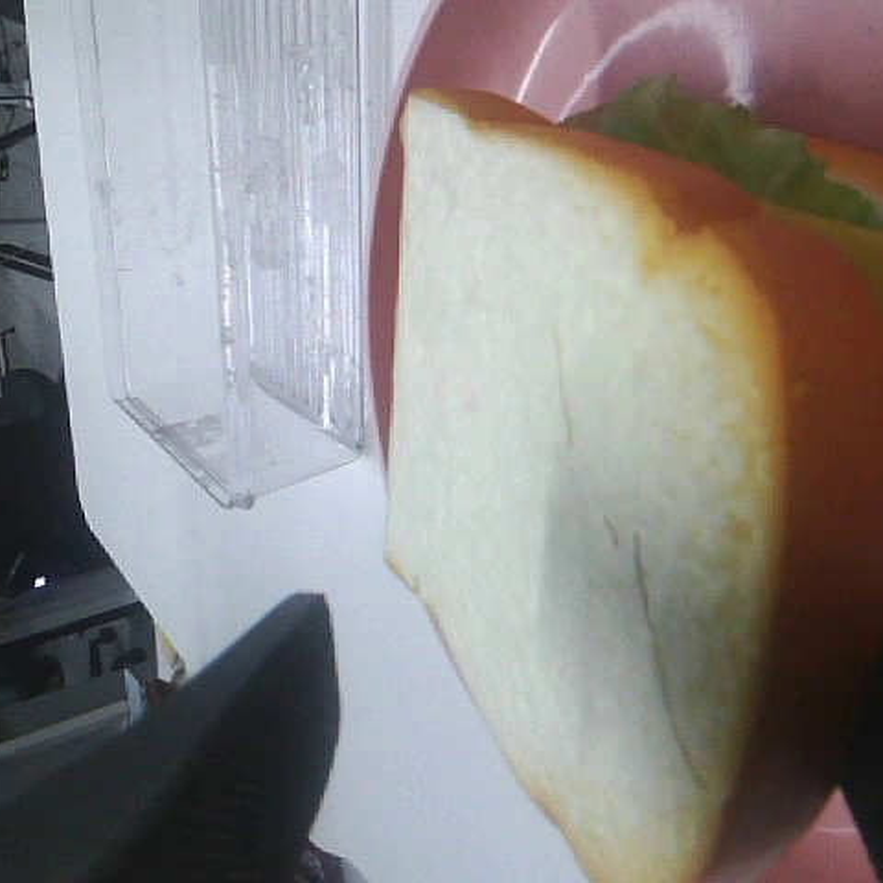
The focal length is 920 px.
Q1. What is the fingertip distance to the lettuce? (in mm)
A1. Roughly 83 mm.

Q2. Aligning with the top bread slice at x=652, y=446. Lateral correction? Vertical correction? (in mm)
A2. Approximately 10 mm to the right and 32 mm up.

